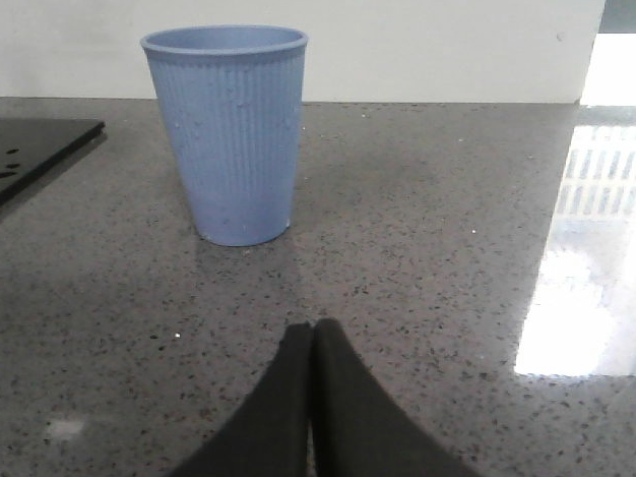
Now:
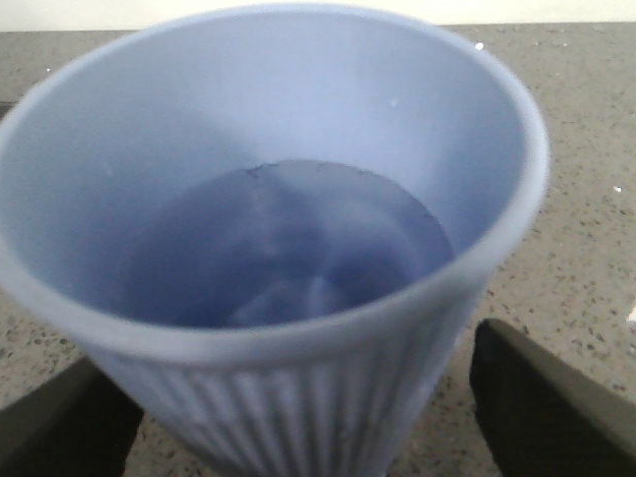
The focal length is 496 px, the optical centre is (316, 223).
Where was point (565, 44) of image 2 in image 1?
[420, 110]
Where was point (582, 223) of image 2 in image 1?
[400, 166]
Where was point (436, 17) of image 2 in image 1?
[348, 98]
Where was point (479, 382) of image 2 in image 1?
on the gripper
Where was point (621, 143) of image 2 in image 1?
[433, 144]
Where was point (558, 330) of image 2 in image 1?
[373, 194]
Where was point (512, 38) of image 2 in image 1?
[391, 107]
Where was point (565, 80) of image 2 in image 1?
[414, 123]
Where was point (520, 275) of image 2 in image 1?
[362, 180]
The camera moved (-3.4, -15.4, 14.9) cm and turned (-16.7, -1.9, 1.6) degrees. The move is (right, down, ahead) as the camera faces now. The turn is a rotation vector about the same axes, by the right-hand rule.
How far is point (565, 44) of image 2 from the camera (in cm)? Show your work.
Match in image 1: (420, 110)
Lens distortion: small
Without the rotation = (420, 110) rotated by (16.7, 1.9, -1.6) degrees = (445, -63)
Shift in x = 445 - 565 = -120 px
Pixels from centre = 445 - 316 = 129 px
Depth = (focal length × move right - pixels from centre × move ahead) / shift = (496 × (-3.4) - 129 × 14.9) / (-120) = (-1686.4 - 1922.1) / (-120) = -3608.5 / (-120) = 30.1 cm
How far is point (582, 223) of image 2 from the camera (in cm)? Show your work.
Match in image 1: (400, 166)
Lens distortion: small
Without the rotation = (400, 166) rotated by (16.7, 1.9, -1.6) degrees = (421, 6)
Shift in y = 6 - 223 = -217 px
Pixels from centre = 6 - 223 = -217 px
Depth = (focal length × move down - pixels from centre × move ahead) / shift = (496 × (-15.4) - (-217) × 14.9) / (-217) = (-7638.4 - (-3233.3)) / (-217) = -4405.1 / (-217) = 20.3 cm
